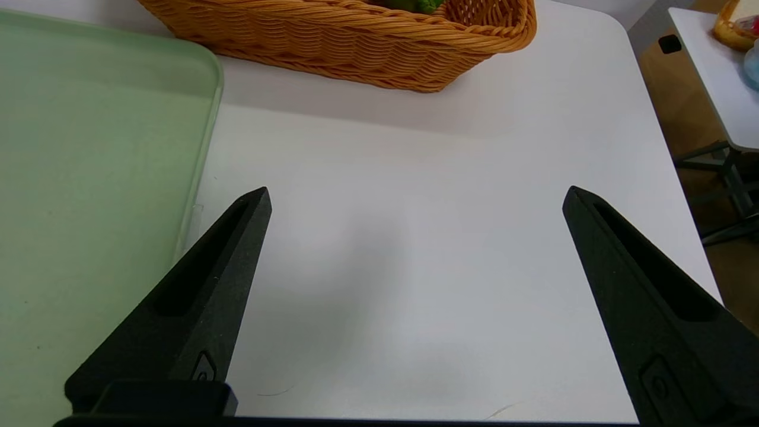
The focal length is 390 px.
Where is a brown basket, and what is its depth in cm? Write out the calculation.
Pixel: (354, 40)
Edges: (205, 45), (525, 45)
Size in pixels = 525 - 205 = 320 px
Physical size ≈ 23.7 cm
Distance from the camera = focal length · physical size / size in pixels = 390 · 23.7 / 320 = 28.9 cm
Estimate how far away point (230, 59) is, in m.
0.312
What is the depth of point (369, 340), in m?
0.237
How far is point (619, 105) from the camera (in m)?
0.385
